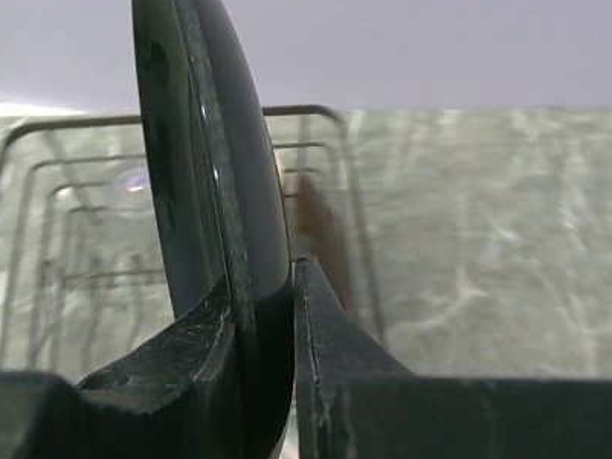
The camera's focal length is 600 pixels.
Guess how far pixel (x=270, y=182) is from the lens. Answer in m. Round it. Around 0.11 m
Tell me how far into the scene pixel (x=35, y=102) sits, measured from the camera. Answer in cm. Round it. Around 58 cm
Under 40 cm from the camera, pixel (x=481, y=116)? No
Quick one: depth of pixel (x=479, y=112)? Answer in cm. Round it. Around 60 cm
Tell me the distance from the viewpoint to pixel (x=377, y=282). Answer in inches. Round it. Around 20 in
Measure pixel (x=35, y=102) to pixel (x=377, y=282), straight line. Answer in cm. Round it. Around 38 cm
